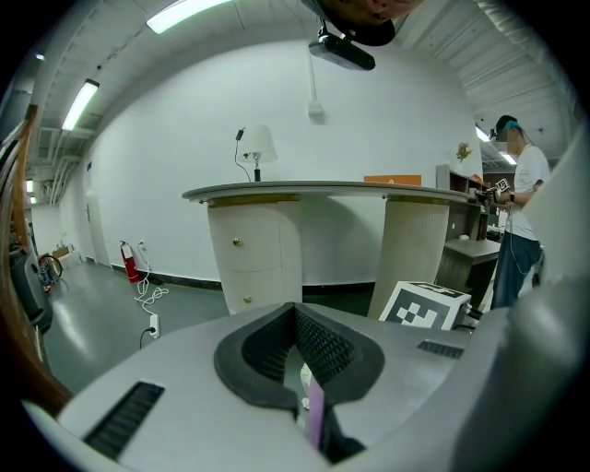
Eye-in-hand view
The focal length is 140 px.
[request] What's the camera depth reading for the spot at pixel (369, 135)? Answer in centimeters. Answer in JSON.
[reply] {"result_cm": 74.8}
[request] I need to know which of the spot at pixel (310, 162) and the spot at pixel (246, 127) is farther from the camera. Answer in JSON.
[reply] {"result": "spot at pixel (310, 162)"}
[request] the spot at pixel (239, 111) vs the spot at pixel (410, 201), which is further away
Answer in JSON.
[reply] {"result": "spot at pixel (239, 111)"}
[request] So how far away from us is the spot at pixel (324, 277) in this picture? Answer in centimeters. Answer in JSON.
[reply] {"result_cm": 101.6}
[request] If you measured straight from the spot at pixel (324, 277) to the spot at pixel (410, 201) with a ruler, what would you get? Answer in centimeters. Answer in JSON.
[reply] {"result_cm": 77.4}
[request] is the spot at pixel (361, 172) closer than 50cm to the camera
Answer in JSON.
[reply] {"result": false}
[request] dist the spot at pixel (369, 135) to the spot at pixel (246, 127)? Answer in centimeters. Answer in JSON.
[reply] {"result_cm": 77.4}
